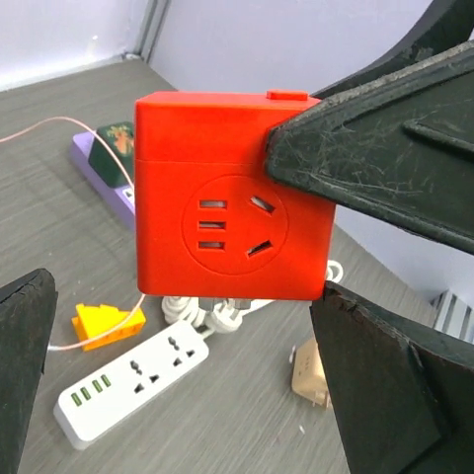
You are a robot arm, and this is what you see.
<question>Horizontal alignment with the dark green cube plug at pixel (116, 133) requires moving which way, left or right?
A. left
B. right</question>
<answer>A.</answer>
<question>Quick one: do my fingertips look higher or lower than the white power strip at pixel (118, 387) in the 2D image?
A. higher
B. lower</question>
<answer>A.</answer>
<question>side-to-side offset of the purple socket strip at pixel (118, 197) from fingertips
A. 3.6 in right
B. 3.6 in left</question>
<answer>B.</answer>
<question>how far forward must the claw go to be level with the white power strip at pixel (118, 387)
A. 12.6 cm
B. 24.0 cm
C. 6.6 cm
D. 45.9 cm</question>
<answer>C.</answer>
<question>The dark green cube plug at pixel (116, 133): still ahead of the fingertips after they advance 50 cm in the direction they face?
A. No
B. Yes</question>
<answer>A.</answer>
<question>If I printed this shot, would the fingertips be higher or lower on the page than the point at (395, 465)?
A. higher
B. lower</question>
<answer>A.</answer>
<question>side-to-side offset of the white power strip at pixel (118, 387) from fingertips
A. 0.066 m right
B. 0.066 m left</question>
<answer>B.</answer>
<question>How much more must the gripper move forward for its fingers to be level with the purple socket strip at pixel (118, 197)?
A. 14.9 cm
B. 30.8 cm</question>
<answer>B.</answer>
